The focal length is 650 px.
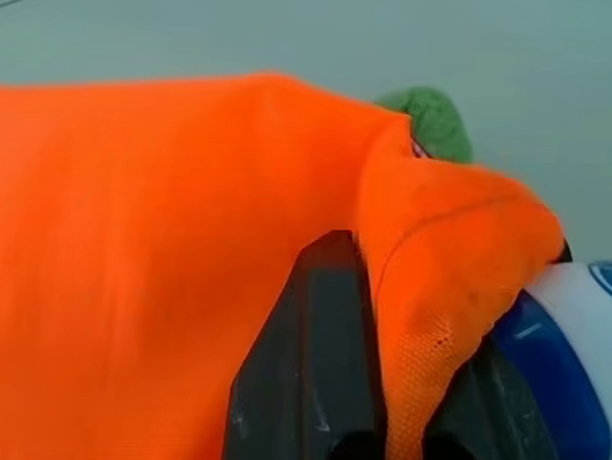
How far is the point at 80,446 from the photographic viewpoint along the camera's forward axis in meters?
0.09

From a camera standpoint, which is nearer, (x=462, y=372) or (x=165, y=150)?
(x=462, y=372)

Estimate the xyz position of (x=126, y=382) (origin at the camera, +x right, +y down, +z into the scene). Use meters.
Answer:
(-0.026, 0.022, 0.093)

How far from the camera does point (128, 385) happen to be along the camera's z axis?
0.09 meters

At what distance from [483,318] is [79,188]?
7.4 centimetres

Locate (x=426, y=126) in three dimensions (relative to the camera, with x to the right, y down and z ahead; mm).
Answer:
(38, -33, 204)

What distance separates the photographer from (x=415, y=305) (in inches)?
2.60

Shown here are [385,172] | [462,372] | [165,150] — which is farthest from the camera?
[165,150]

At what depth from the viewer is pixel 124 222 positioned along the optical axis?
10.5 centimetres

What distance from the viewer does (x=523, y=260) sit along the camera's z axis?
0.08 m

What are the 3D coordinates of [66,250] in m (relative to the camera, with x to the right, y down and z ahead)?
(-0.039, 0.003, 0.102)

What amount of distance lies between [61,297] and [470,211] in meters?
0.06

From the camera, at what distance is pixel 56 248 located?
0.336 feet

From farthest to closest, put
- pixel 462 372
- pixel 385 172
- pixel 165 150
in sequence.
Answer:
pixel 165 150 > pixel 385 172 > pixel 462 372

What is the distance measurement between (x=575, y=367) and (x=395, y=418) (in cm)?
2.8

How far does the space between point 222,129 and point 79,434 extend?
0.176 feet

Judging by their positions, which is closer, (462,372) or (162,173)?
(462,372)

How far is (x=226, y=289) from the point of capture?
0.321ft

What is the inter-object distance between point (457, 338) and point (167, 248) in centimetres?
5.3

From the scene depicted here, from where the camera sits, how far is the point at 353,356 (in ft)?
0.21

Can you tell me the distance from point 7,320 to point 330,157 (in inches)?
2.21

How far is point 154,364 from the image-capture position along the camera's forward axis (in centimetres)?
9.4

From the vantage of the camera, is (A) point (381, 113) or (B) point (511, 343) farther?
(A) point (381, 113)
